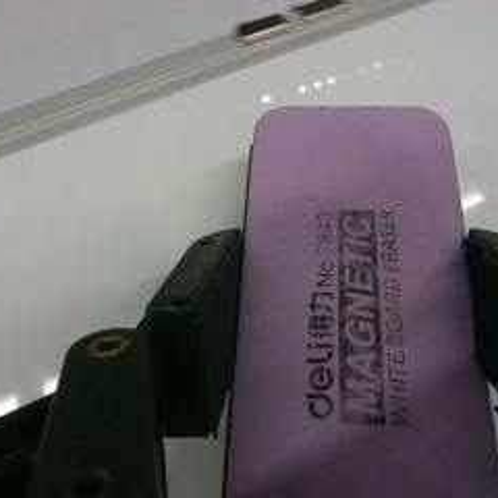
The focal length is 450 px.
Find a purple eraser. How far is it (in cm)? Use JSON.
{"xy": [362, 420], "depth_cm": 7.7}
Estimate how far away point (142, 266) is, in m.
0.130
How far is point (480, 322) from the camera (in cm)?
8.3
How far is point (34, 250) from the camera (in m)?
0.132
